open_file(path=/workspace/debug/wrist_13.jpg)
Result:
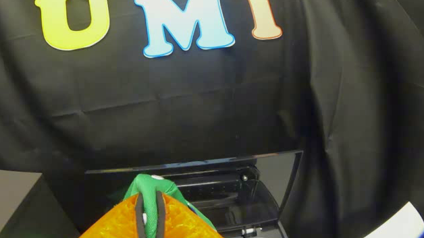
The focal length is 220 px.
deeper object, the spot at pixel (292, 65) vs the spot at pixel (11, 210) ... spot at pixel (292, 65)
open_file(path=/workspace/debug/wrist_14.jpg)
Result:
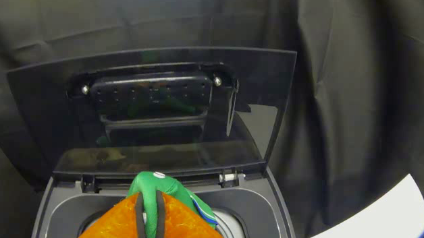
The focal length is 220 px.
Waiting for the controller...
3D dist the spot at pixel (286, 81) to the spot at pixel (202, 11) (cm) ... 60
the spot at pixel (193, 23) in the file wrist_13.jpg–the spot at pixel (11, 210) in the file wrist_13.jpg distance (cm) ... 86
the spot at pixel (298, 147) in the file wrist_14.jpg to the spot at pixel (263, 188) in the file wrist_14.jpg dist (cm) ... 69
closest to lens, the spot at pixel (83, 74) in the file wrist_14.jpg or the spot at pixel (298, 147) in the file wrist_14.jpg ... spot at pixel (83, 74) in the file wrist_14.jpg
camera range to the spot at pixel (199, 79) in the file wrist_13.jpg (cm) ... 86
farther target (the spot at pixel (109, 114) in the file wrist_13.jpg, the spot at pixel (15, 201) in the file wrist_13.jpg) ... spot at pixel (109, 114) in the file wrist_13.jpg
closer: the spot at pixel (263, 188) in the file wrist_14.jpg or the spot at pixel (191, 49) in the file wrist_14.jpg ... spot at pixel (191, 49) in the file wrist_14.jpg
